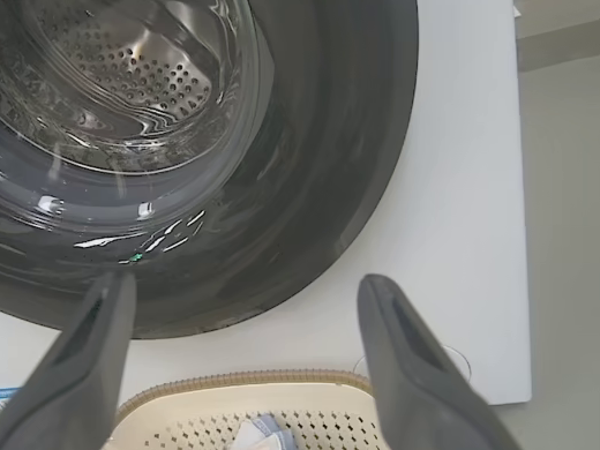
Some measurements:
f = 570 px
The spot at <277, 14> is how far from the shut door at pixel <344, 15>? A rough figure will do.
4 cm

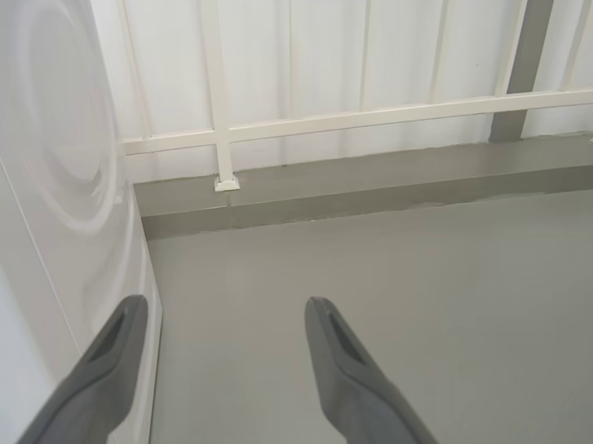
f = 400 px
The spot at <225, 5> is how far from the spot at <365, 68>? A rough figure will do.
39 cm

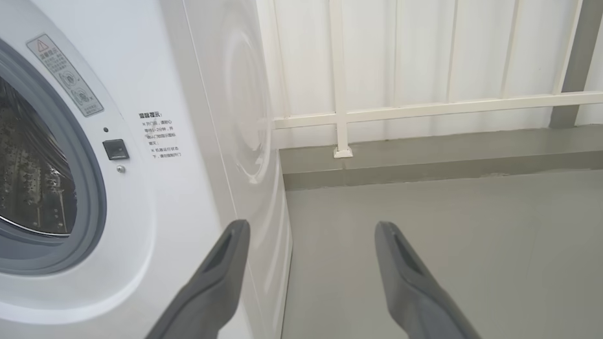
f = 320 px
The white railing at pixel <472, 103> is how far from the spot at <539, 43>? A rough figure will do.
30 cm

